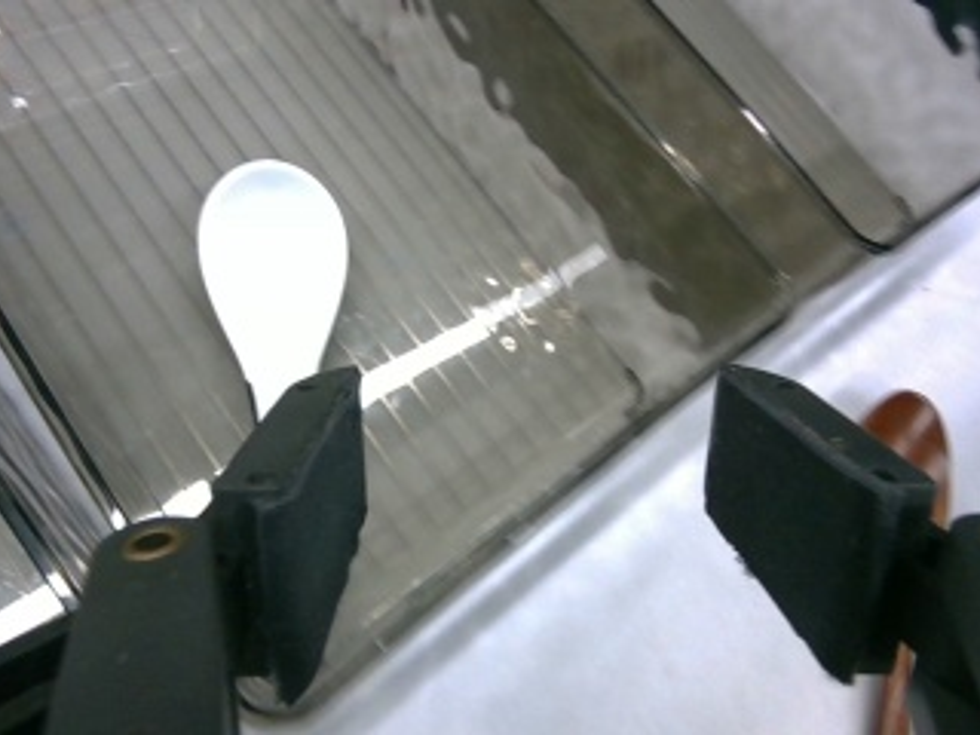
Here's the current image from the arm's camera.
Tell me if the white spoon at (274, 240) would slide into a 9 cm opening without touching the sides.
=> Yes.
